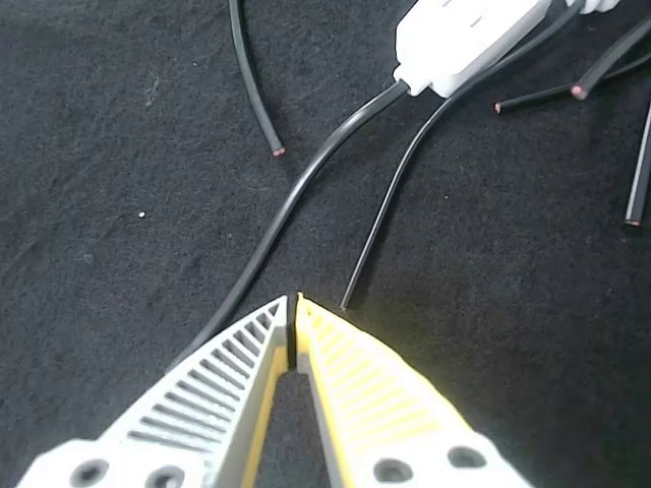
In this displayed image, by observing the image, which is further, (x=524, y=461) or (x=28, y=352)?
(x=28, y=352)

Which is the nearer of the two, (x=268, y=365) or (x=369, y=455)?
(x=369, y=455)

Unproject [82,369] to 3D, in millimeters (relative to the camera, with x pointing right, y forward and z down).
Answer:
(-82, 164, 47)

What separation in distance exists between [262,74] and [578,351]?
14.0 cm

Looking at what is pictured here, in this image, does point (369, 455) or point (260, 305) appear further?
point (260, 305)

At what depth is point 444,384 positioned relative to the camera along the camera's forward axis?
143mm

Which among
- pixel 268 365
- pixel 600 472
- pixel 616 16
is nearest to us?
pixel 268 365

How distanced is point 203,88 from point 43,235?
0.08m

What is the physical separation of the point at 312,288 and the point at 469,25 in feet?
0.31

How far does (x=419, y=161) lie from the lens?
157mm

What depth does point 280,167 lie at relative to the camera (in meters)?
0.17

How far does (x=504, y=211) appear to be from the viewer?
0.15 m

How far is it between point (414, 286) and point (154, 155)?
106 mm

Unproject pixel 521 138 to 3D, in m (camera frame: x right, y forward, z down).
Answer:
(0.068, 0.152, -0.032)

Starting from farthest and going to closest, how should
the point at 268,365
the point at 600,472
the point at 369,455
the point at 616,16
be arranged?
the point at 616,16, the point at 600,472, the point at 268,365, the point at 369,455

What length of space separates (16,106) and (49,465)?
168 mm

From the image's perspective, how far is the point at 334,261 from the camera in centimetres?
15.6

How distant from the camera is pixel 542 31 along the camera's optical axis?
0.512ft

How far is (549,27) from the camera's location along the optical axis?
0.15m

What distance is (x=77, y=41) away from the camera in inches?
7.45

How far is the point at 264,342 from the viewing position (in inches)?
4.20

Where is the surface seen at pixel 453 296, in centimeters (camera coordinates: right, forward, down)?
(4.4, 14.7, 1.9)

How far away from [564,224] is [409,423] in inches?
3.72
